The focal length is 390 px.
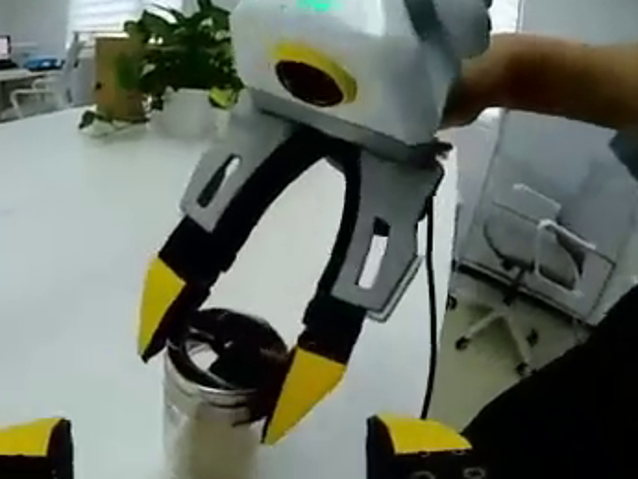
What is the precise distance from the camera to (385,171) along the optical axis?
145 mm

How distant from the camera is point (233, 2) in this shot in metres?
2.372

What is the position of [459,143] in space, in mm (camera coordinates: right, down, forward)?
(808, -527, 2046)

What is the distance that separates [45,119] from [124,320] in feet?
3.189

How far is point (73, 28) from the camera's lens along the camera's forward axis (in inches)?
118.75

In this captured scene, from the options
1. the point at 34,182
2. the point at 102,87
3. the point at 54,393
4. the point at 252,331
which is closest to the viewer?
the point at 252,331

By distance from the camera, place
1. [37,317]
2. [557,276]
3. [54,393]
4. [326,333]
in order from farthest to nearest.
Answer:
[557,276] → [37,317] → [54,393] → [326,333]

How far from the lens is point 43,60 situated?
249.2 cm

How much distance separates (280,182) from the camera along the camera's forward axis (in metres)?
0.169

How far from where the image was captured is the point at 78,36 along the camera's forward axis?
9.806 feet

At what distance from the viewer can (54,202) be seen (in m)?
0.469

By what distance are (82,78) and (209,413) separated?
2.807 metres

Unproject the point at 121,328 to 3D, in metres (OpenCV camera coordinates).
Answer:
(-0.169, 0.078, 0.300)

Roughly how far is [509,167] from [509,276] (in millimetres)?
644

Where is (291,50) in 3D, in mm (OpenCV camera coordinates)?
(-5, -51, 98)

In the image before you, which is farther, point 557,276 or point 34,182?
point 557,276

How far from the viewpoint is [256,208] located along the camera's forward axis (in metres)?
0.170

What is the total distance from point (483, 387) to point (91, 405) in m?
1.622

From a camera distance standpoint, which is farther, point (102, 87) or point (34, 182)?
point (102, 87)

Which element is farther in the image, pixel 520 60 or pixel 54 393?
pixel 54 393

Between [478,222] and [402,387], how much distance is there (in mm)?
1976

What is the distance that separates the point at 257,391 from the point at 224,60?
85.3 centimetres

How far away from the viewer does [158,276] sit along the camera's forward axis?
0.155 metres
